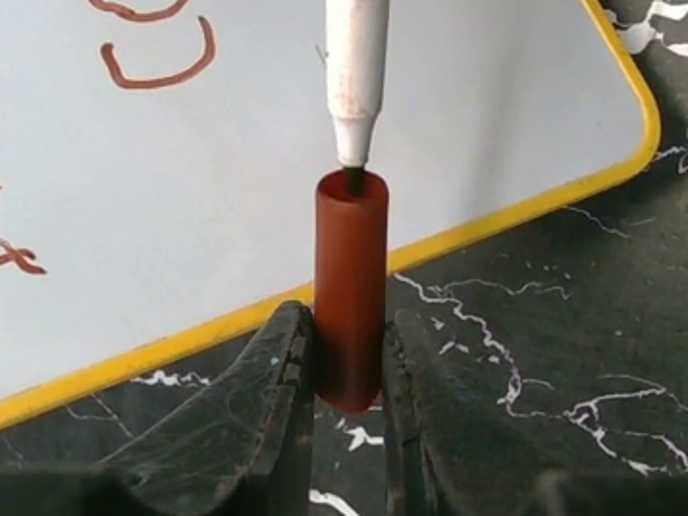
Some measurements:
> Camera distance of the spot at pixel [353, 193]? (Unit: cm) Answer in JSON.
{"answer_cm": 12.1}
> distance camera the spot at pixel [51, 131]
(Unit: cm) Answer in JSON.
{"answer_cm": 22.6}
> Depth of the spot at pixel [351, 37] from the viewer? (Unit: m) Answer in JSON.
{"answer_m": 0.108}
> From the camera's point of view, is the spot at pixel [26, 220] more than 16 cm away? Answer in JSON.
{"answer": true}
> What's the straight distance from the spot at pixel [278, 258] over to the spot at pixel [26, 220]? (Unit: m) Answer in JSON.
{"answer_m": 0.067}
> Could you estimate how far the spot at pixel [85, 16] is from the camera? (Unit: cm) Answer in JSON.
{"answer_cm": 23.9}
